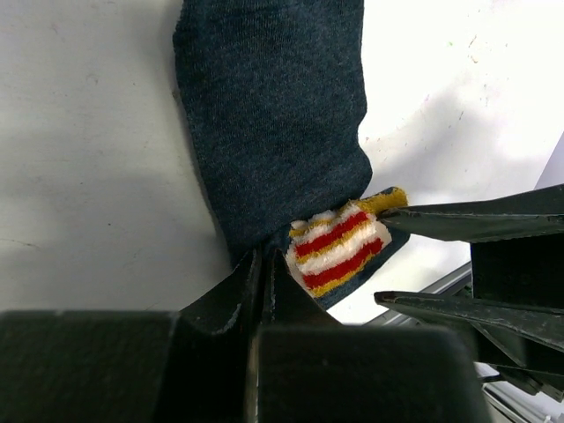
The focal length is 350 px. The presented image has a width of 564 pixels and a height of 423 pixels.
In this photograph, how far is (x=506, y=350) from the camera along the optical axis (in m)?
0.153

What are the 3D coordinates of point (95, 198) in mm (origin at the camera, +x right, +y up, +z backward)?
(-53, 4, -98)

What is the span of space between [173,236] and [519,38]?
0.293 metres

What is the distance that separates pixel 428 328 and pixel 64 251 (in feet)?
0.328

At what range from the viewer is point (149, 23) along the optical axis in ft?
0.288

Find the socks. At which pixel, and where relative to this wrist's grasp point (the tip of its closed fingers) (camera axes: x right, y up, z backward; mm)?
[273,115], offset (3, 53, 25)

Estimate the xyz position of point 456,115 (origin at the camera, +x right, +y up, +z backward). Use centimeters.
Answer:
(12.3, 6.9, -23.9)

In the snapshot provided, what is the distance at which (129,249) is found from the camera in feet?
0.368

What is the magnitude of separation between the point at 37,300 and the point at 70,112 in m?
0.055

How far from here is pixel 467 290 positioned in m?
0.463

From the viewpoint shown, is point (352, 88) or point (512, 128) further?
point (512, 128)

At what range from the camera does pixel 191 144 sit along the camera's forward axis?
111 mm

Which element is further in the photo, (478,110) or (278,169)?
(478,110)

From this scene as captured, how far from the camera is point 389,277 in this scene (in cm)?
28.8

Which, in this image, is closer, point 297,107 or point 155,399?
point 155,399

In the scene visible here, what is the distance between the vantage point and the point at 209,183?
119 mm

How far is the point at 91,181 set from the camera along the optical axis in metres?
0.095

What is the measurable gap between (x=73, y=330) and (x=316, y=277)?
11.9 centimetres
